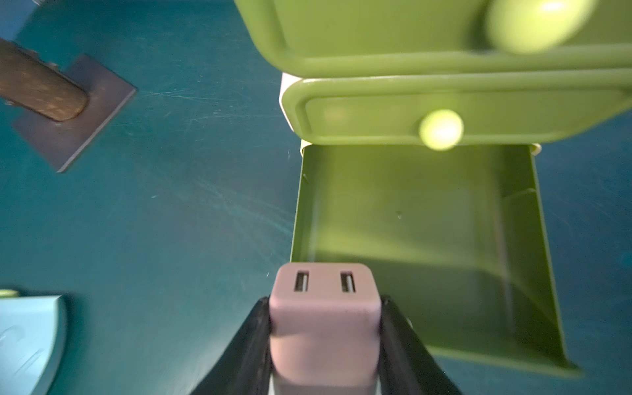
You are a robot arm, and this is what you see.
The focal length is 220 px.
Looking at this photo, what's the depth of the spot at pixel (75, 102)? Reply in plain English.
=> The camera is 322mm from the spot at pixel (75, 102).
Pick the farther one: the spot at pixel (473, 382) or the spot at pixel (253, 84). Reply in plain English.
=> The spot at pixel (253, 84) is more distant.
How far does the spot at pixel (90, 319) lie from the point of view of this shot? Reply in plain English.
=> Somewhere near 241mm.
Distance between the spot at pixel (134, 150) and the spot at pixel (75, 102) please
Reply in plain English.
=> Estimated: 125mm.
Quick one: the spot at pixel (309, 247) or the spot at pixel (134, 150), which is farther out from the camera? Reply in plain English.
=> The spot at pixel (134, 150) is more distant.
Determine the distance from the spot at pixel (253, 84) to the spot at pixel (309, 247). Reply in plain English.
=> Around 227mm, point to point.
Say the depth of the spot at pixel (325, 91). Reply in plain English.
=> It's about 113mm away.
